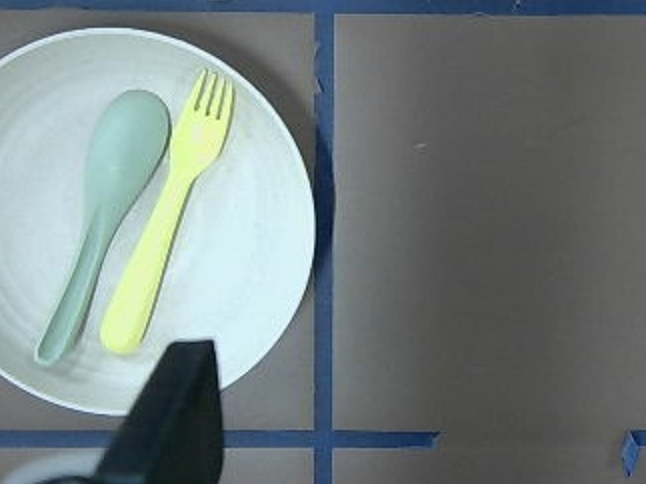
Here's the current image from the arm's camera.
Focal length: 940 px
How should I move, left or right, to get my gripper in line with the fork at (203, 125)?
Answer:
left
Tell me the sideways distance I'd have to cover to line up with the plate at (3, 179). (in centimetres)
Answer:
24.1 cm left
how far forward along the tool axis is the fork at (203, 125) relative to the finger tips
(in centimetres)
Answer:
31.6 cm
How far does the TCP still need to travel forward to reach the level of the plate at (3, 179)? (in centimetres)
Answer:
31.9 cm
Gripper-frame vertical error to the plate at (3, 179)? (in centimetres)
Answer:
5.1 cm down
